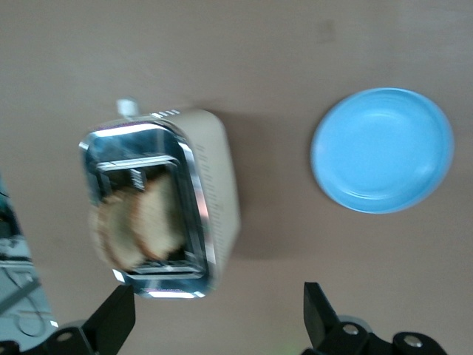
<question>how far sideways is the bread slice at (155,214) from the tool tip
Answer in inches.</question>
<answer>Something like 3.5 inches left.</answer>
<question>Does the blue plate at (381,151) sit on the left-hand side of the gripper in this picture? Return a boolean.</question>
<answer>False</answer>
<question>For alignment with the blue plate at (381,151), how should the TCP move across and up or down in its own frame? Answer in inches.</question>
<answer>Shift 9.3 inches right and 3.3 inches up.</answer>
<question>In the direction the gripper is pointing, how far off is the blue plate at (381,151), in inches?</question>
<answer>Around 11.7 inches to go.</answer>
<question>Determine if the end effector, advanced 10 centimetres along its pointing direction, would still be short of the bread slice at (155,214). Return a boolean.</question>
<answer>True</answer>
